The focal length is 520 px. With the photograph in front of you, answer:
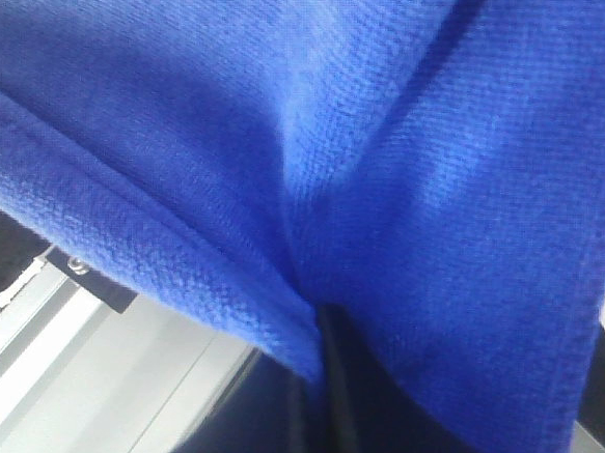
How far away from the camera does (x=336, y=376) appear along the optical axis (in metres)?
0.087

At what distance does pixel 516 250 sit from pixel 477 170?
18 mm

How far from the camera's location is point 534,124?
0.333 feet

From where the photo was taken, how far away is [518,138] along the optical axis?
4.03 inches

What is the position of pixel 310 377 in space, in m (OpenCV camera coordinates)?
(0.001, 0.026, 0.090)

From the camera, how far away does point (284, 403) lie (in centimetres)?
7.9

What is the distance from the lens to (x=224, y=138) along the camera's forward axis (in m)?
0.126

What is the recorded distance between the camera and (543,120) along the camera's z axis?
0.331 feet

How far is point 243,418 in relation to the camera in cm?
7.5

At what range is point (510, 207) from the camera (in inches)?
4.09

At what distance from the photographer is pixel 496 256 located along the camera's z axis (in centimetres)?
10.6

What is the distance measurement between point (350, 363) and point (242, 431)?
0.026 metres

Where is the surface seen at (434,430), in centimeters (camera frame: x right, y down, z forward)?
(1.8, 2.8, 7.2)

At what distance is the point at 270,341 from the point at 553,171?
0.063 meters

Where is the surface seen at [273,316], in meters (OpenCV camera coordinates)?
(-0.006, 0.017, 0.099)
